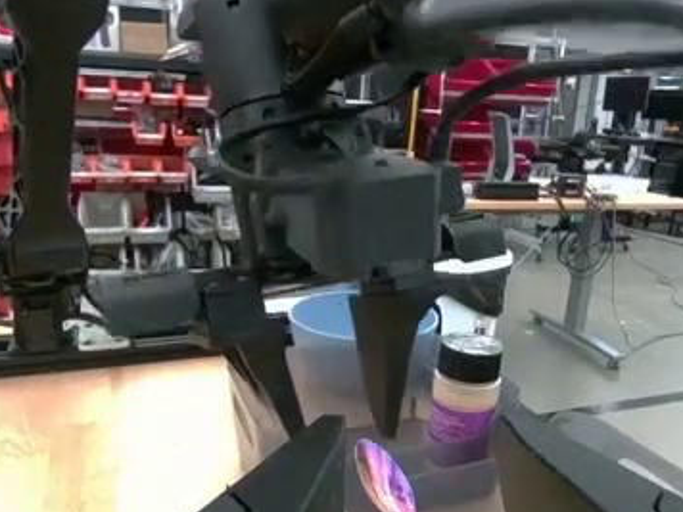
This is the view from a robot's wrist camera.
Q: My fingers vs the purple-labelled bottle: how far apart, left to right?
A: Right by 6.0 centimeters.
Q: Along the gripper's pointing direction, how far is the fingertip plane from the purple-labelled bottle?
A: 28.7 centimeters.
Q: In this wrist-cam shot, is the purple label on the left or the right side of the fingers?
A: Right.
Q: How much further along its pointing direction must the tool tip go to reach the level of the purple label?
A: 28.5 centimeters.
